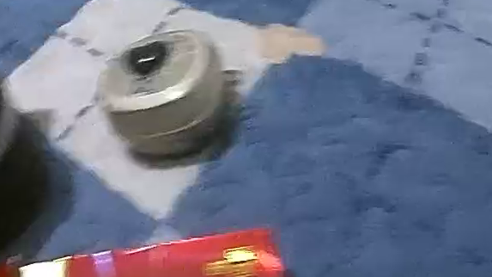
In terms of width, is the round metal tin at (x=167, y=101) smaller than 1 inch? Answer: no
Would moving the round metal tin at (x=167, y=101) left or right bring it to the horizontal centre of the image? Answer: right
